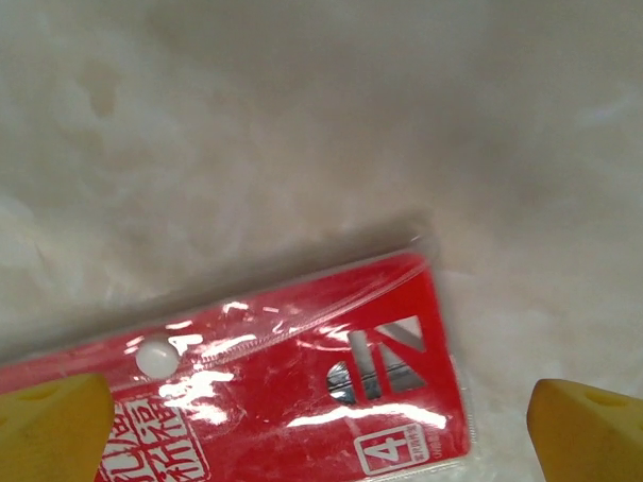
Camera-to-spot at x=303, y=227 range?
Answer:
The estimated depth of the spot at x=303, y=227 from the camera is 12.2 centimetres.
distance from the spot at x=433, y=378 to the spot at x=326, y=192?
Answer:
The Euclidean distance from the spot at x=433, y=378 to the spot at x=326, y=192 measures 6.6 centimetres.
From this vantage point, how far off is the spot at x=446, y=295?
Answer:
The spot at x=446, y=295 has a depth from the camera of 13.0 centimetres.
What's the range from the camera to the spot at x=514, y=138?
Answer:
The camera sees the spot at x=514, y=138 at a depth of 11.6 centimetres.
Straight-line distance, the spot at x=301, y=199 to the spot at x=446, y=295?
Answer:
distance from the spot at x=301, y=199 to the spot at x=446, y=295 is roughly 5.4 centimetres
